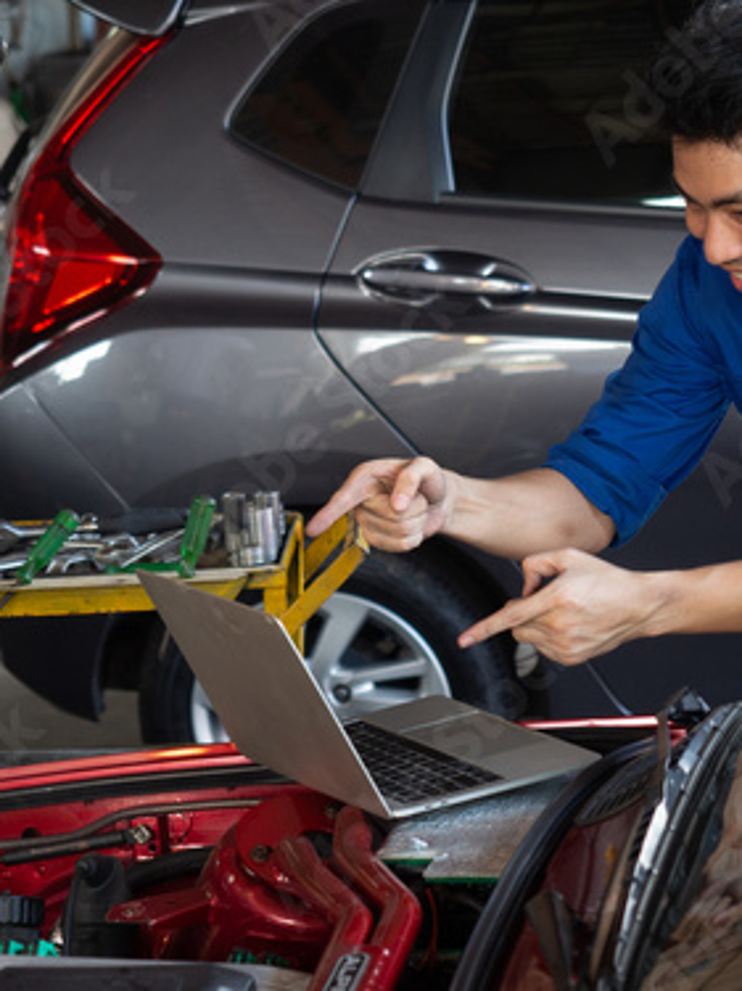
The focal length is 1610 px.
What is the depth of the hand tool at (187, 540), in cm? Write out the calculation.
Edges: (122, 571), (210, 497)
Physical size across the line of sight ≈ 19.8 cm
Apparent size = √((210 - 122)² + (571 - 497)²) = 115 px
Distance = focal length × physical size / apparent size = 1610 × 19.8 / 115 = 277.2 cm
